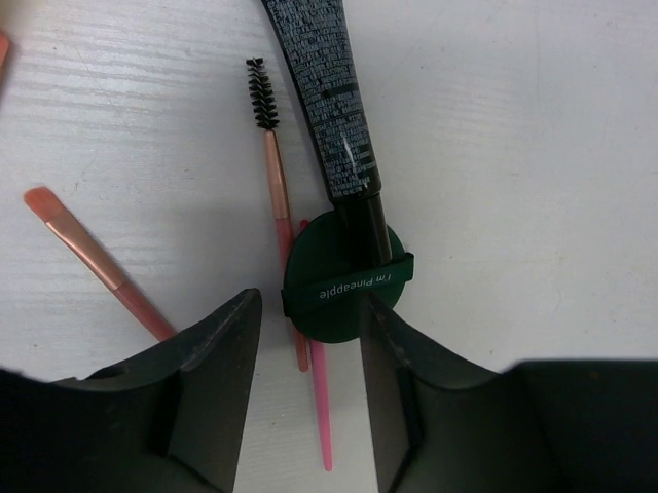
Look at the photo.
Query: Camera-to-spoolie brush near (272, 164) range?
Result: approximately 13.6 centimetres
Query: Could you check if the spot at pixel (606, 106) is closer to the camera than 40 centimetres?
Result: yes
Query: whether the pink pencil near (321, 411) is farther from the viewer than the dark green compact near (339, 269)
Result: yes
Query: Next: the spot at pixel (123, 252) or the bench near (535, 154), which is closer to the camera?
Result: the spot at pixel (123, 252)
